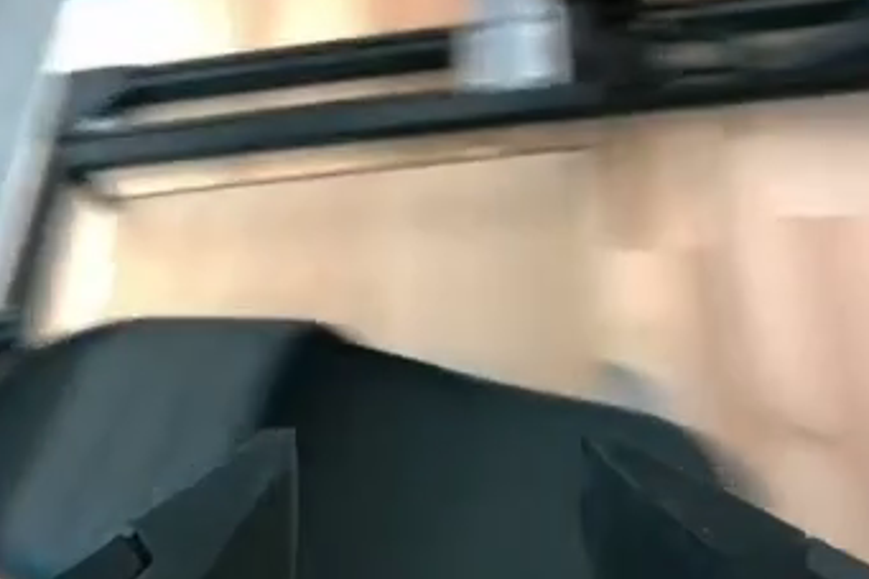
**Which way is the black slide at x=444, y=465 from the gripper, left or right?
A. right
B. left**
A

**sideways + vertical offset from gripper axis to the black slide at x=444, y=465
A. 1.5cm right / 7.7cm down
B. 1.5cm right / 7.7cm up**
A

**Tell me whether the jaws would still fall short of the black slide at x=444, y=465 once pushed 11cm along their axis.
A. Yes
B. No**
A

